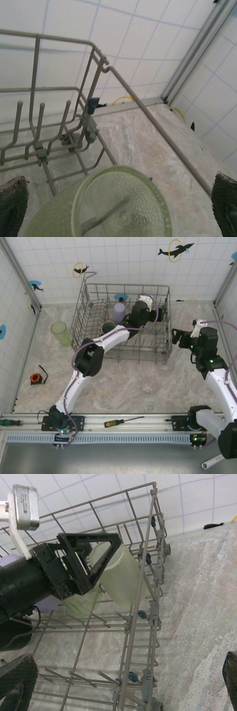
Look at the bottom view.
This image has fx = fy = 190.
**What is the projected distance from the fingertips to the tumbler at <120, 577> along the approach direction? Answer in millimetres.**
205 millimetres

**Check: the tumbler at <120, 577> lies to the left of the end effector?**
Yes

